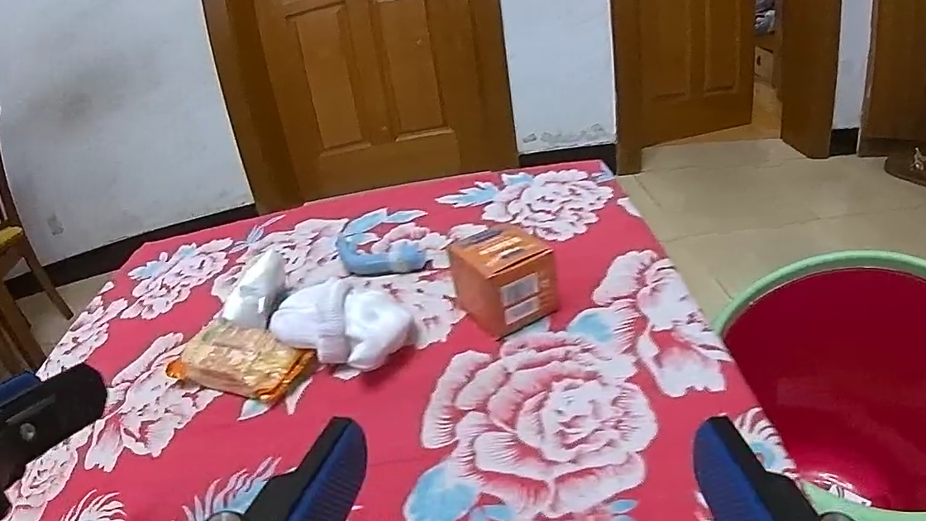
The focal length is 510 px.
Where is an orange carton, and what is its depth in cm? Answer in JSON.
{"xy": [505, 277], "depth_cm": 26.7}
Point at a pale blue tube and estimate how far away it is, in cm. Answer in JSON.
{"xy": [383, 262], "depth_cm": 34.7}
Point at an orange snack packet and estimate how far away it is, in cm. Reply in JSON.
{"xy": [241, 361], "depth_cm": 26.0}
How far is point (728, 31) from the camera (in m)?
1.885
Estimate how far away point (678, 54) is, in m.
1.844
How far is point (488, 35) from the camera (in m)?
1.453
